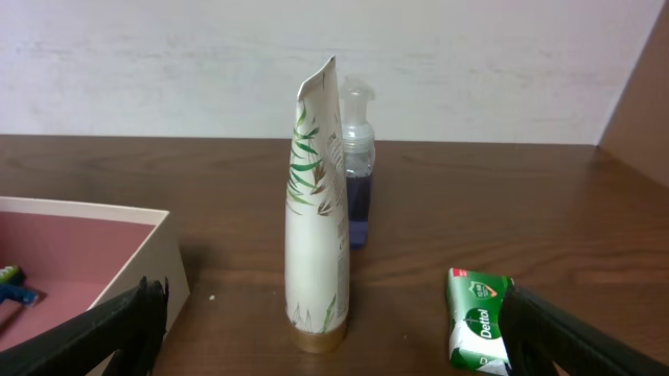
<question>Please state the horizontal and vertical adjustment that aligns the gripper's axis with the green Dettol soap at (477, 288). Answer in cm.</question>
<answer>You'd move 12.4cm right and 13.0cm down.</answer>
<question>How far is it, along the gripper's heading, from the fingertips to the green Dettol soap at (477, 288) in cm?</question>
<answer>About 15.7cm along the axis.</answer>
